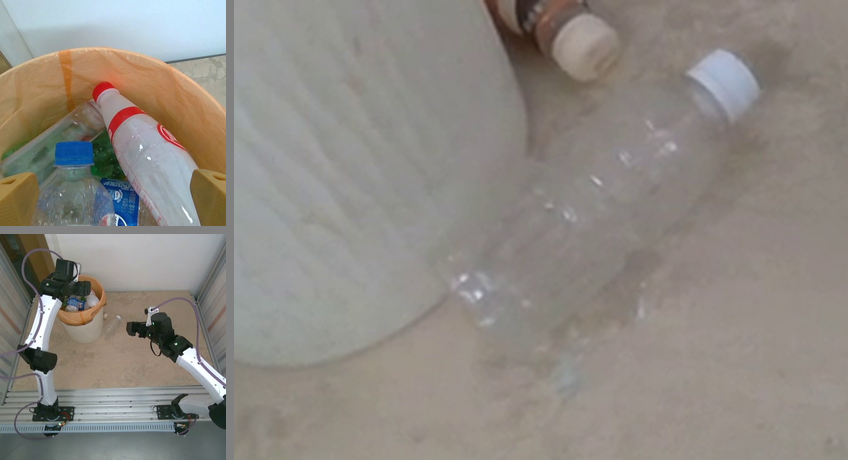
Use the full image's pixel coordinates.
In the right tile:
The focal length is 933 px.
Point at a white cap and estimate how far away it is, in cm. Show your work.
Pixel: (726, 83)
Edge pixels: (704, 59), (750, 105)
Size in pixels = sqrt((750 - 704)^2 + (105 - 59)^2) = 65 px
Actual size: about 2.9 cm
Distance from the camera = focal length * actual size / size in pixels = 933 * 2.9 / 65 = 41.6 cm
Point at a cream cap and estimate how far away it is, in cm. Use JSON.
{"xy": [586, 47], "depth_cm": 47.1}
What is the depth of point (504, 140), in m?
0.443
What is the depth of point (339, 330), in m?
0.418
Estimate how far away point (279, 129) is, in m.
0.318
